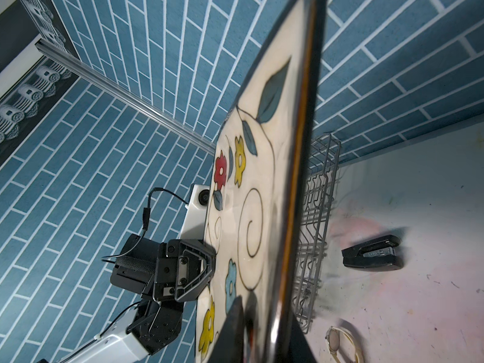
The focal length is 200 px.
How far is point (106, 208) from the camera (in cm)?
67.1
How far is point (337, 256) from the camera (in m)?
0.45
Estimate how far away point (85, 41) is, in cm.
59.0
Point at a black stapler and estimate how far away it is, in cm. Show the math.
Location: (371, 256)
Edges: (343, 257), (394, 252)
Apparent size = √((394 − 343)² + (257 − 252)²) = 51 px
Real size ≈ 8.8 cm
Depth = focal length × real size ÷ apparent size = 200 × 8.8 ÷ 51 = 34.5 cm
